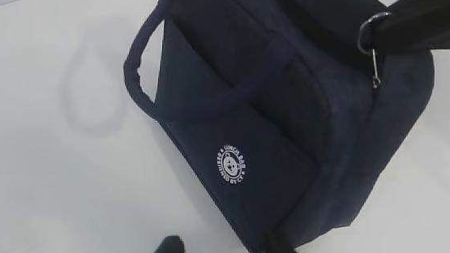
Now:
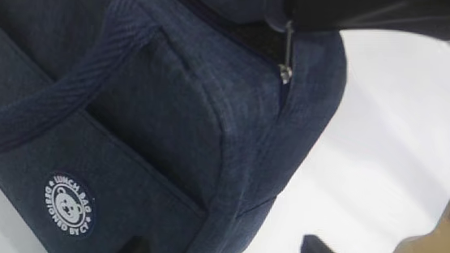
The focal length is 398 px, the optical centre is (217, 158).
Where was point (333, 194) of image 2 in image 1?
[428, 178]
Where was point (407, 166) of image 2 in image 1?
out of view
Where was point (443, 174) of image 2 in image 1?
out of view
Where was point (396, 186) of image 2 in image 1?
out of view
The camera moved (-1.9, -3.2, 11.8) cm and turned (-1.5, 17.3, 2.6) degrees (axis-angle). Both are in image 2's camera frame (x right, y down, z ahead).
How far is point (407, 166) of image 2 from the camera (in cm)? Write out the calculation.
In image 1: out of view, so can't triangulate
Depth by eye ≈ 44.3 cm
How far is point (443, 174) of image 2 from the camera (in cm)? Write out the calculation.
In image 1: out of view, so can't triangulate
Depth by eye ≈ 45.7 cm
